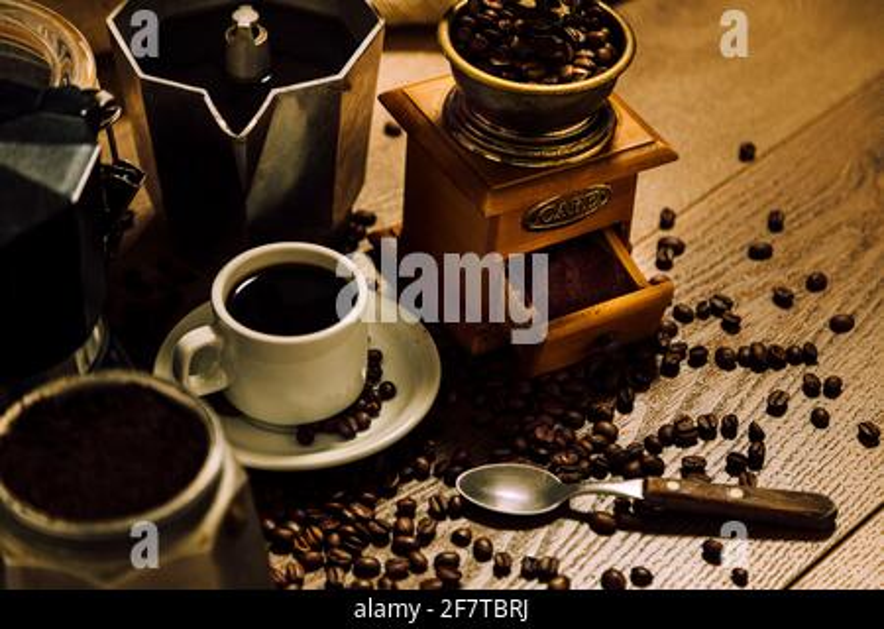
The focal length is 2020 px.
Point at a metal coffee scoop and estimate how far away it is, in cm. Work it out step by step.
Location: (655, 492)
Opposite edges: (458, 484), (835, 512)
Size in pixels = sqrt((835 - 458)^2 + (512 - 484)^2) = 378 px
True size: about 15.3 cm
Depth = focal length * true size / size in pixels = 2020 * 15.3 / 378 = 81.8 cm
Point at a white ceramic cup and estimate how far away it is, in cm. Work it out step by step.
Location: (277, 358)
Opposite edges: (173, 368), (366, 331)
Size in pixels = sqrt((366 - 173)^2 + (368 - 331)^2) = 197 px
True size: about 7.8 cm
Depth = focal length * true size / size in pixels = 2020 * 7.8 / 197 = 80.0 cm
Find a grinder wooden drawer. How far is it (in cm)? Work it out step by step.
Location: (600, 315)
Opposite edges: (525, 372), (670, 282)
Size in pixels = sqrt((670 - 525)^2 + (372 - 282)^2) = 171 px
True size: about 7.4 cm
Depth = focal length * true size / size in pixels = 2020 * 7.4 / 171 = 87.4 cm
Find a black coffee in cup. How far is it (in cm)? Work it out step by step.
Location: (289, 299)
Opposite edges: (226, 305), (354, 295)
Size in pixels = sqrt((354 - 226)^2 + (305 - 295)^2) = 128 px
True size: about 5.1 cm
Depth = focal length * true size / size in pixels = 2020 * 5.1 / 128 = 80.5 cm
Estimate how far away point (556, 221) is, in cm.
86.0
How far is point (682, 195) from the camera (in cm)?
97.1
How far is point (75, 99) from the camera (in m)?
0.74
